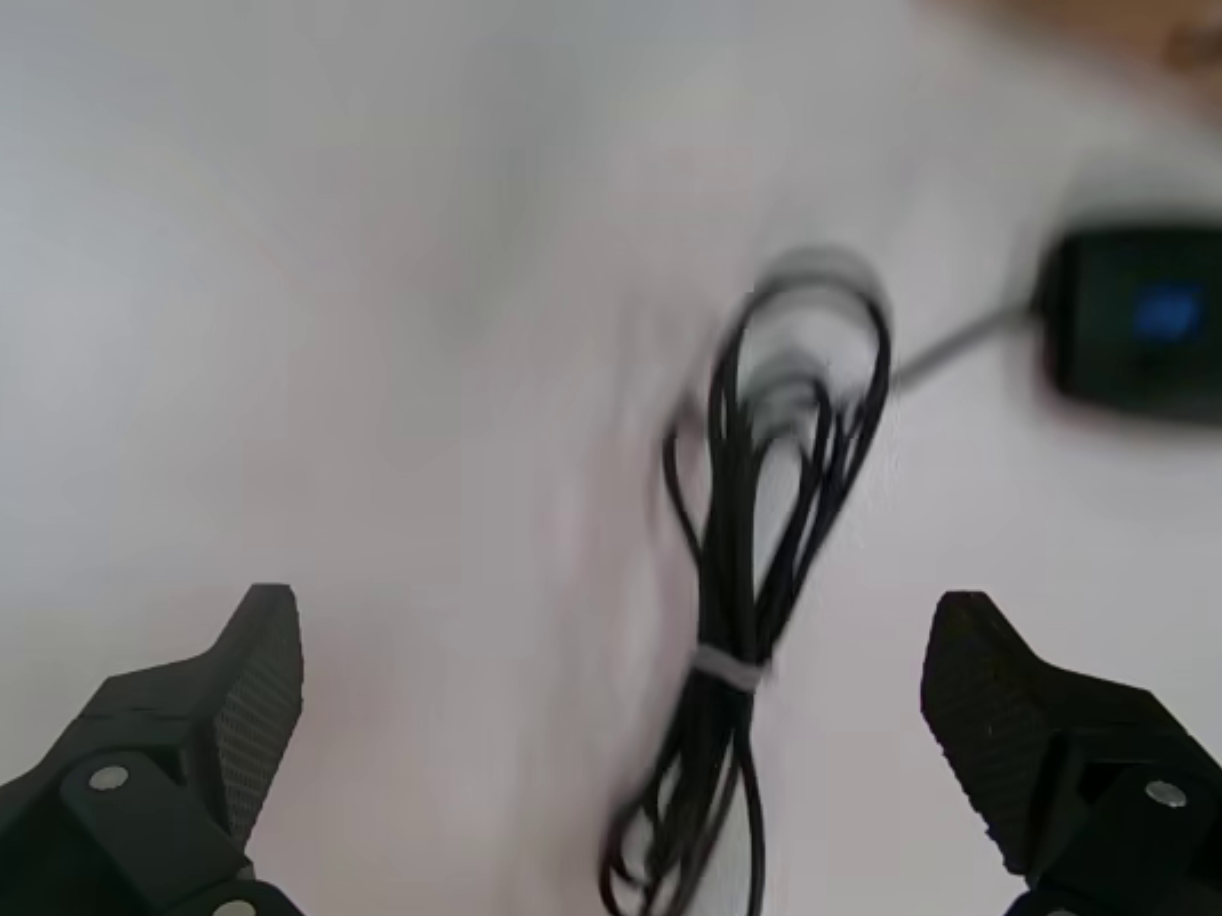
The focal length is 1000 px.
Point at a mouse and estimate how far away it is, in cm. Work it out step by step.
Location: (1195, 320)
Endpoints: (1183, 421), (1198, 225)
Size in pixels = sqrt((1198 - 1183)^2 + (421 - 225)^2) = 197 px
True size ≈ 5.1 cm
Distance from the camera = focal length * true size / size in pixels = 1000 * 5.1 / 197 = 25.9 cm
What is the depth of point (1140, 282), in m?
0.255
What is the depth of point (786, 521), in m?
0.240
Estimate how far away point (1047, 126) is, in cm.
26.2
